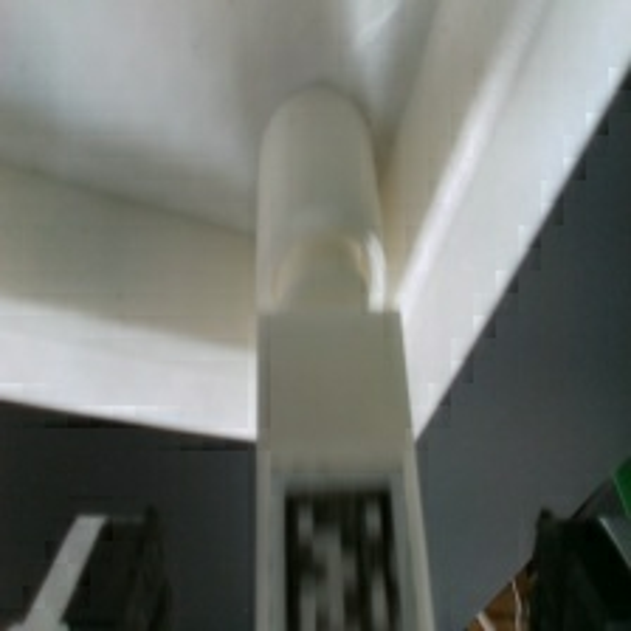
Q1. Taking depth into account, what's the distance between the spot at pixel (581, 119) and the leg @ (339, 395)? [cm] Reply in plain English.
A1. It's about 5.9 cm.

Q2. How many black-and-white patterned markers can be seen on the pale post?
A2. One.

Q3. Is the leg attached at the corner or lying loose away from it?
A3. It's in place at the corner.

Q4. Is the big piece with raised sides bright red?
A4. No, it's white.

